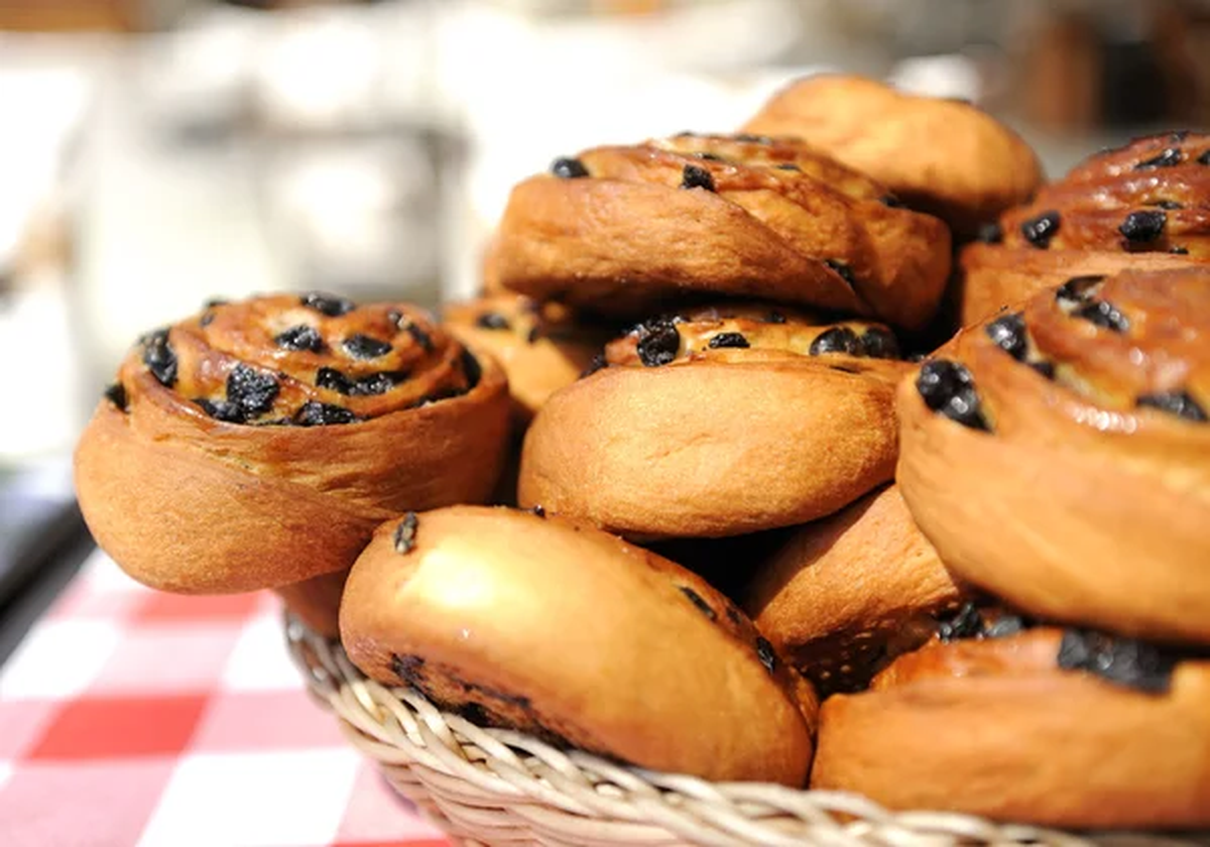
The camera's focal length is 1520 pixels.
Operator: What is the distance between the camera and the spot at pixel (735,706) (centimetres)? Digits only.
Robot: 29.9
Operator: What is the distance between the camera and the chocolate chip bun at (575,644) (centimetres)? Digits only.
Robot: 28.9
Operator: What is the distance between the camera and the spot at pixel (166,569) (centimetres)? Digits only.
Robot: 34.4
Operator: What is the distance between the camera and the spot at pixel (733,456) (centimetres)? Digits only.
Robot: 32.0
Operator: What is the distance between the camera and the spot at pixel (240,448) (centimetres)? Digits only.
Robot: 33.7
